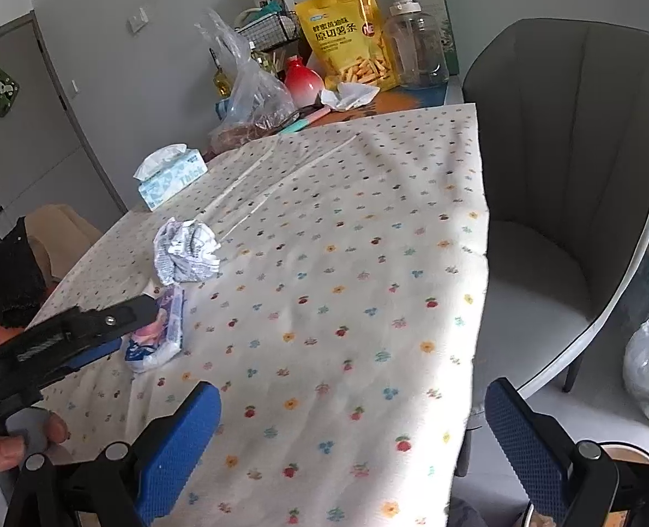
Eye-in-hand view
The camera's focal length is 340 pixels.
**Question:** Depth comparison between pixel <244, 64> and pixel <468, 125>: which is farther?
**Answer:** pixel <244, 64>

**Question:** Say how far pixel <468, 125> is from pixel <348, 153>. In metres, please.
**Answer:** 0.173 m

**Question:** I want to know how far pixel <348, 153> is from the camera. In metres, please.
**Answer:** 0.437 m

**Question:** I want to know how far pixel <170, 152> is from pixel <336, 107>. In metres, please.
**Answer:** 0.361 m

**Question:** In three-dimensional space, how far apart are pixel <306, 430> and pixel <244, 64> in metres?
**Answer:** 0.741 m

